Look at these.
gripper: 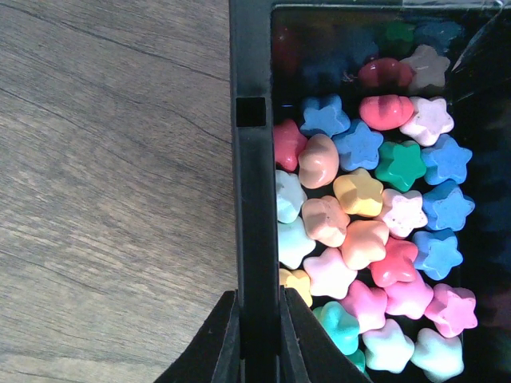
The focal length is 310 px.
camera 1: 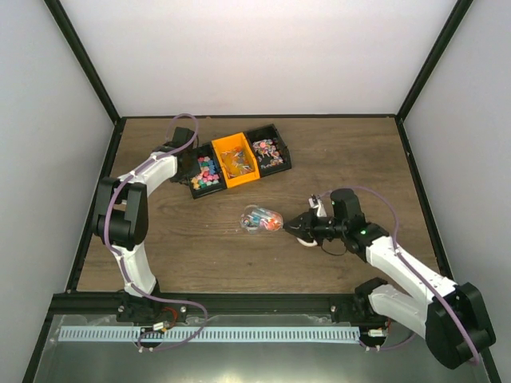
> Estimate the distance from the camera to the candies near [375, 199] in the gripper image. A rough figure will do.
0.13 metres
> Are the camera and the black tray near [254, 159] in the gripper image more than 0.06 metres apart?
Yep
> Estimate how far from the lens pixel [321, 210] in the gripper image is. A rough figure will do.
0.13 metres
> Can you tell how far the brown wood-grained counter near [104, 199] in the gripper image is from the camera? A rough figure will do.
0.15 metres
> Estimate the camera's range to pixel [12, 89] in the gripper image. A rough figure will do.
0.15 metres
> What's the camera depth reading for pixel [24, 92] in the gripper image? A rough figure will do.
0.15 metres
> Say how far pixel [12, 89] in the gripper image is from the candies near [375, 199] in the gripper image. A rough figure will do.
0.17 metres
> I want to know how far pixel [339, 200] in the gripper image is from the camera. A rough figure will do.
0.14 metres
